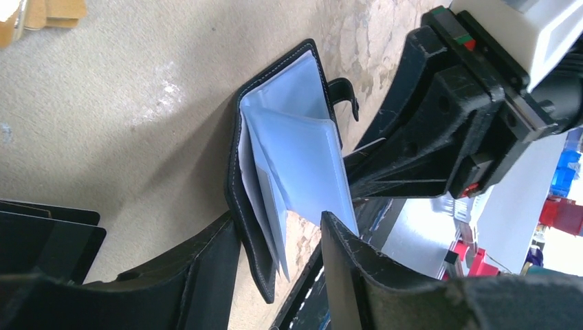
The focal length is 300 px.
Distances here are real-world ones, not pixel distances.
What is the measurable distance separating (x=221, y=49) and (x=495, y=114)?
0.141 meters

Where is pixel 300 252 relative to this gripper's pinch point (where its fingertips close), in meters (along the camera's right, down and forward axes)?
(0.012, 0.055, 0.126)

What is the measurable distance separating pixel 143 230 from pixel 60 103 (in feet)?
0.240

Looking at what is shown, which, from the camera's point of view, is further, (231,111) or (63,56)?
(231,111)

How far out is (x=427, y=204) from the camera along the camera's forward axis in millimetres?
506

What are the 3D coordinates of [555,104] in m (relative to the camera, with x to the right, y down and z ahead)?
(0.124, -0.030, 0.140)

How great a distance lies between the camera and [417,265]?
0.554m

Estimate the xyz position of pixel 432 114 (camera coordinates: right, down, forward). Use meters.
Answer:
(0.064, -0.025, 0.138)

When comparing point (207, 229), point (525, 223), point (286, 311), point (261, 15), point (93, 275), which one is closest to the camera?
point (207, 229)

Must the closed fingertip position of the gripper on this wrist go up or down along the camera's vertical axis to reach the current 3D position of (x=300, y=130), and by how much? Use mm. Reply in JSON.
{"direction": "up", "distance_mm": 43}

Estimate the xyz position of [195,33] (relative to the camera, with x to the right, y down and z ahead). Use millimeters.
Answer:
(-53, -70, 153)

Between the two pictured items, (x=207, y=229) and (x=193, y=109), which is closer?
(x=207, y=229)

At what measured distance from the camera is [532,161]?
90.88 inches

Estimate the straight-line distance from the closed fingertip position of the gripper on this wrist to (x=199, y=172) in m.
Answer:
0.060

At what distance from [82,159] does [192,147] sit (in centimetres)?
5.3

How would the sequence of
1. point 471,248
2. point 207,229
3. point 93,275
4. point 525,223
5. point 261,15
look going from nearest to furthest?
point 207,229 < point 93,275 < point 261,15 < point 471,248 < point 525,223

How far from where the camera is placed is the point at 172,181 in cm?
16.4

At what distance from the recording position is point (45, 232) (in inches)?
4.17

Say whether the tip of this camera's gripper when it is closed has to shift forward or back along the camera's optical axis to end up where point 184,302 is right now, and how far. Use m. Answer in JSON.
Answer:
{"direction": "back", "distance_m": 0.081}

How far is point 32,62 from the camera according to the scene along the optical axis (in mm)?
111

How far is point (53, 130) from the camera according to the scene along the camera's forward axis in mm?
120

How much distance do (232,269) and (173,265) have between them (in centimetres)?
4.1

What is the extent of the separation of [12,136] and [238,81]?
0.354ft

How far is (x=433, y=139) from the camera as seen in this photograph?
140 mm

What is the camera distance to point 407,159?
15.8 cm

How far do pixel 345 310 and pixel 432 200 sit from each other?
1.641 ft

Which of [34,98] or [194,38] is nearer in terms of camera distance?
[34,98]
